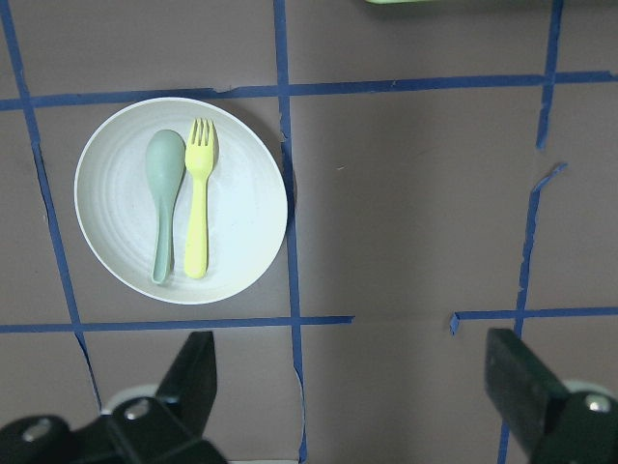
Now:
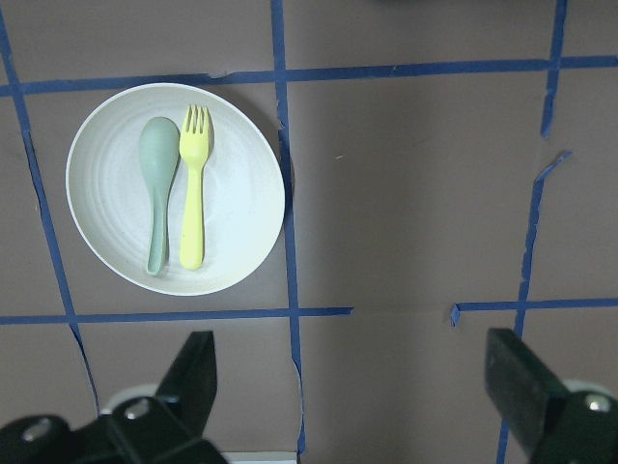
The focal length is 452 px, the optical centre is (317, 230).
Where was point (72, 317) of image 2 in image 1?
[78, 325]
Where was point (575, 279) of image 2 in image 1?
[572, 288]
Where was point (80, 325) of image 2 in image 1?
[85, 333]
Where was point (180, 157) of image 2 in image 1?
[185, 168]
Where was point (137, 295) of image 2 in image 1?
[142, 303]
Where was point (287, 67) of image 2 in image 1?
[290, 82]
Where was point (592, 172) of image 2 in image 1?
[587, 183]
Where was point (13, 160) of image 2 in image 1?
[22, 172]
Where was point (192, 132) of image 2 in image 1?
[197, 145]
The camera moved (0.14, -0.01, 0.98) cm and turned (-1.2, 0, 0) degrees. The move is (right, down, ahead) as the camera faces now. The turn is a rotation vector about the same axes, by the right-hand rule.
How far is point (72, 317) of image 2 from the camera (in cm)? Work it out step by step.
Match in image 1: (78, 325)
Lens distortion: small
With the camera's turn undone = (78, 325) rotated by (1.2, 0, 0) degrees = (79, 315)
Parallax in x = 79 − 72 = 7 px, too small to triangulate
Depth ≈ 48.3 cm
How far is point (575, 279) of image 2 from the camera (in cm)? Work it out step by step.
Match in image 1: (572, 288)
Lens distortion: small
With the camera's turn undone = (572, 288) rotated by (1.2, 0, 0) degrees = (571, 278)
Parallax in x = 571 − 575 = -4 px, too small to triangulate
Depth ≈ 46.1 cm
